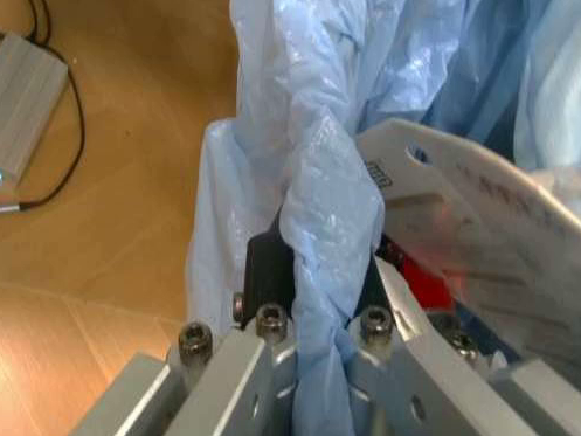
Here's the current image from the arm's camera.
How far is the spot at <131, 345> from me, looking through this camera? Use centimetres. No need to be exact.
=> 82 cm.
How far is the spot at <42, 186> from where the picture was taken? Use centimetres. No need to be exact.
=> Roughly 82 cm.
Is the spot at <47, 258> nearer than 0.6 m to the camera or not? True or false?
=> False
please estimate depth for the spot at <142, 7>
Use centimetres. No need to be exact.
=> Around 109 cm.
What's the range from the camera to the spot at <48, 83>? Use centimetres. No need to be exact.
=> About 85 cm from the camera.
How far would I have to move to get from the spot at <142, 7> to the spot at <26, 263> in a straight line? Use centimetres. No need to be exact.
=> Close to 64 cm.
